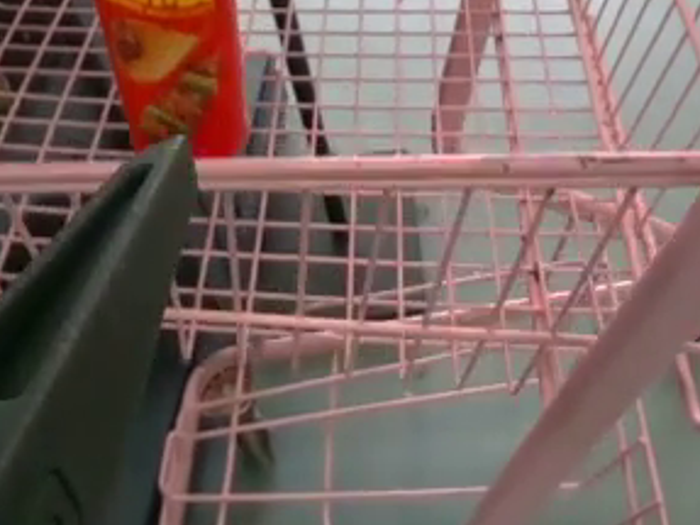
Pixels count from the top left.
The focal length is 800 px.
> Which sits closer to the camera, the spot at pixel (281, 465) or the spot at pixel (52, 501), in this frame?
the spot at pixel (52, 501)
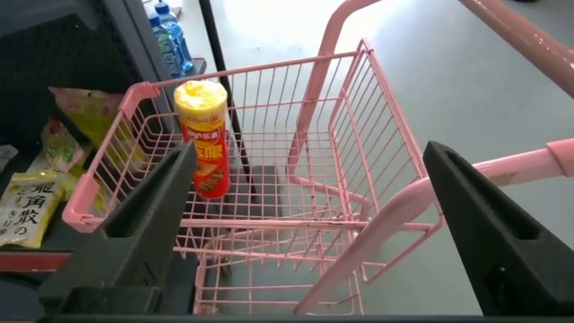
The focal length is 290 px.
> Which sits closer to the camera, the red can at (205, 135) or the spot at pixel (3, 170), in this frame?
the red can at (205, 135)
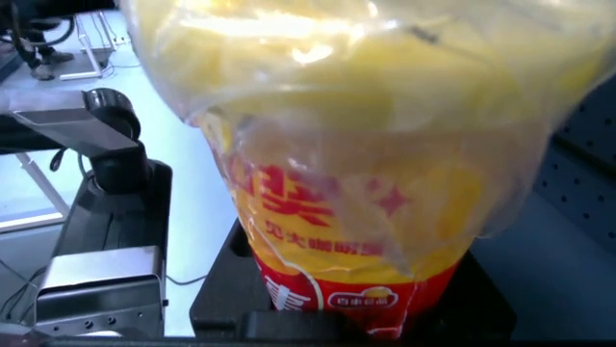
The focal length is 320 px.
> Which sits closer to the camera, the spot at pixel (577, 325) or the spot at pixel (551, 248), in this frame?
the spot at pixel (577, 325)
